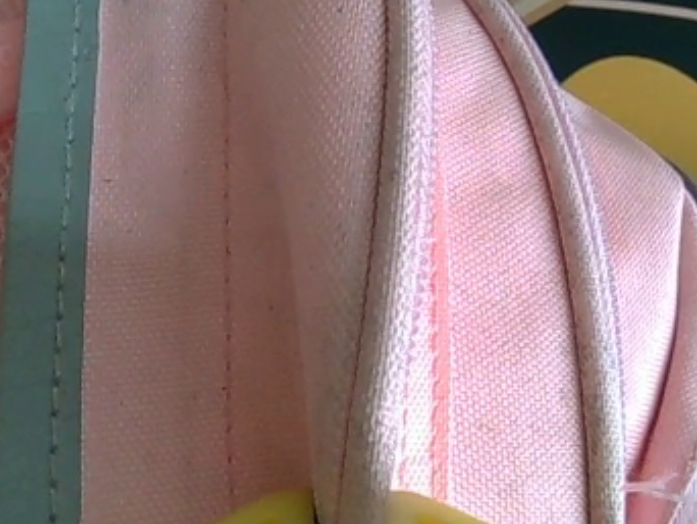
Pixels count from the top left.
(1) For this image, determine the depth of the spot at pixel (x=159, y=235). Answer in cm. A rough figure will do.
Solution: 12
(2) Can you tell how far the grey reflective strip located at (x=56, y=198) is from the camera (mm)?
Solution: 121
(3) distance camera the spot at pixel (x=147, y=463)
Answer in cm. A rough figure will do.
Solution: 11
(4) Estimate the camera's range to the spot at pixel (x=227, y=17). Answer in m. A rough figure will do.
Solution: 0.13
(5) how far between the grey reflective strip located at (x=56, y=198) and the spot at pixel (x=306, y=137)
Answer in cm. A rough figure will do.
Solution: 4
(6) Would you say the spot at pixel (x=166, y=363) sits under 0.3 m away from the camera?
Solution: yes
